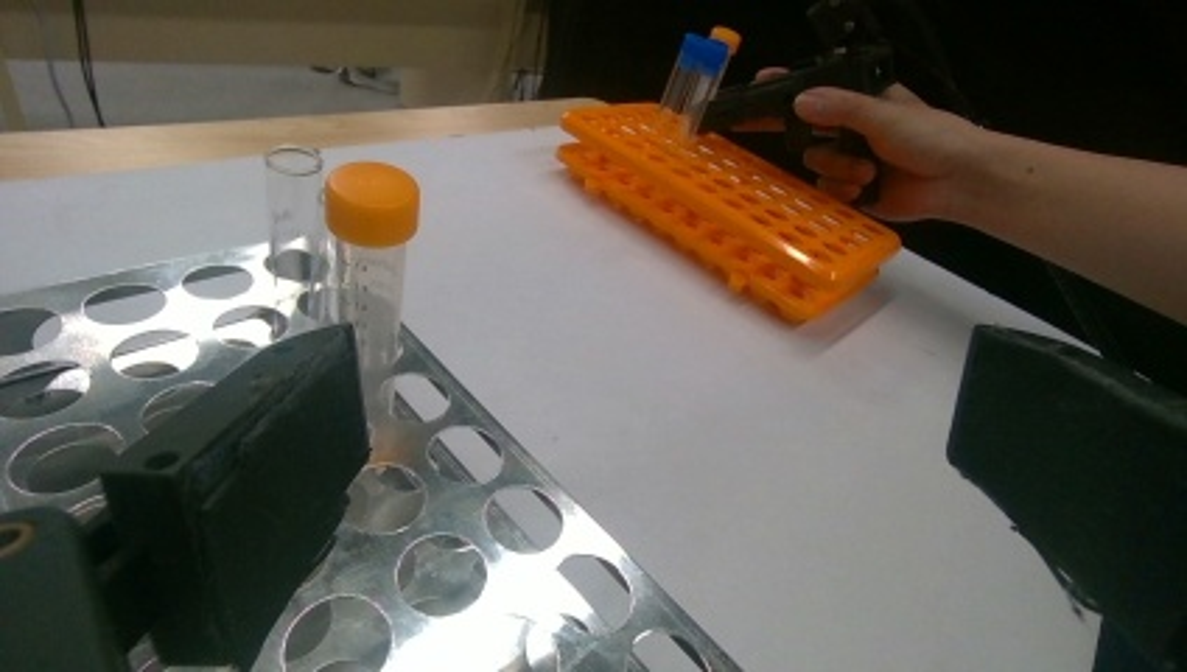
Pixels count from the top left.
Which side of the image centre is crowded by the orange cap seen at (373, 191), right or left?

Left

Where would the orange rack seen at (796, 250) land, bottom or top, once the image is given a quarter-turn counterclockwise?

Top

